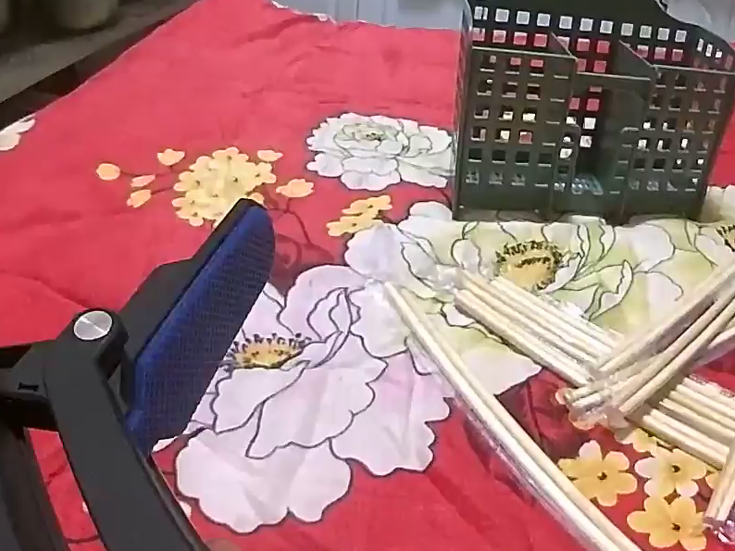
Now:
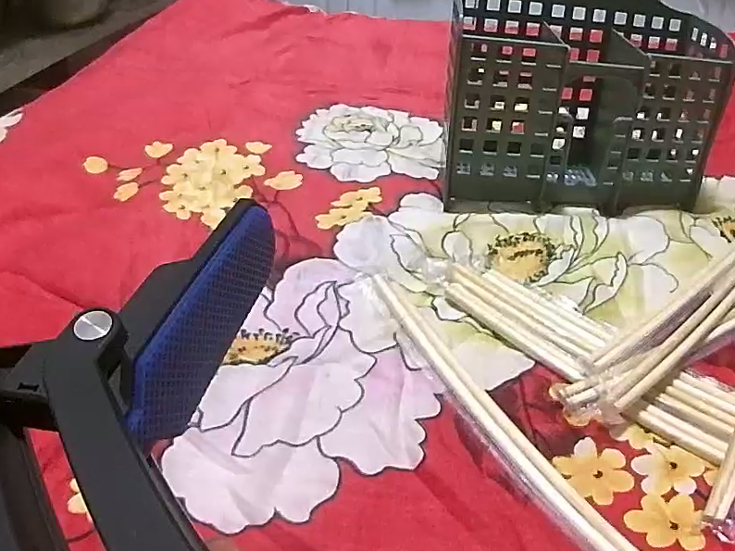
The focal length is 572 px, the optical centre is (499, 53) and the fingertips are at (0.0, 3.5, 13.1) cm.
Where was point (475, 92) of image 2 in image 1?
[484, 102]
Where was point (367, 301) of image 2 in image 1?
[378, 307]
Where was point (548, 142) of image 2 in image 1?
[555, 151]
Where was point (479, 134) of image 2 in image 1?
[487, 144]
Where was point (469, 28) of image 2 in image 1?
[478, 39]
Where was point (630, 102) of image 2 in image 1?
[637, 112]
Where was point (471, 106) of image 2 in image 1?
[480, 116]
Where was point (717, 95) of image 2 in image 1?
[723, 106]
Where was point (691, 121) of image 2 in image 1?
[696, 131]
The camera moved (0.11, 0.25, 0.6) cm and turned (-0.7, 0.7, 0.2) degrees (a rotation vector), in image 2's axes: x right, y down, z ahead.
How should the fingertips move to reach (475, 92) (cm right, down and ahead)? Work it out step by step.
Match in image 1: (484, 102)
Lens distortion: small
Without the rotation = (484, 102) rotated by (0.7, -0.7, -0.2) degrees = (477, 95)
Disparity in y = 95 - 92 = 3 px, too small to triangulate
Depth by eye ≈ 32.0 cm
Right of the camera = (x - centre x) × depth / focal length = (475 - 499) × 32.0 / 572 = -1.3 cm
Down from the camera = (y - centre y) × depth / focal length = (92 - 53) × 32.0 / 572 = 2.2 cm
From the fingertips = (right, down, depth) - fingertips = (-1.3, 2.2, 32.0) - (0.0, 3.5, 13.1) = (-1.3, -1.3, 18.9) cm
Between the fingers? no
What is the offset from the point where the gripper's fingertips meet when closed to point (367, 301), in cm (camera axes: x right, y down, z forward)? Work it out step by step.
Match in image 1: (378, 307)
Lens distortion: too large to triangulate
Depth by eye ≈ 24.0 cm
Right of the camera ≈ -6.0 cm
Down from the camera ≈ 11.4 cm
From the fingertips = (right, down, depth) - fingertips = (-6.0, 11.4, 24.0) - (0.0, 3.5, 13.1) = (-6.0, 7.9, 10.9) cm
Between the fingers? no
